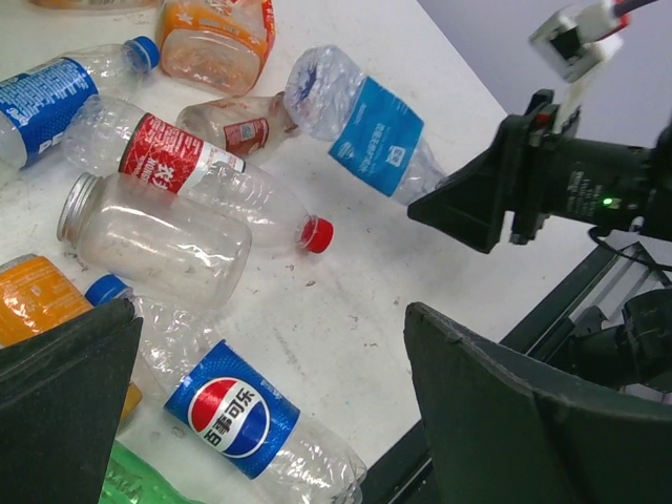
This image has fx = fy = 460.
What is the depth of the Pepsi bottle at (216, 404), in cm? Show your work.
Physical size ≈ 5.6 cm
Edge pixels: (193, 431), (250, 366)
Size in the image = √((250 - 193)² + (431 - 366)²) = 86 px
Distance = focal length · physical size / size in the image = 460 · 5.6 / 86 = 30.0 cm
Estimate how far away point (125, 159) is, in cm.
33.1
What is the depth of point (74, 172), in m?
0.374
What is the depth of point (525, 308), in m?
0.537
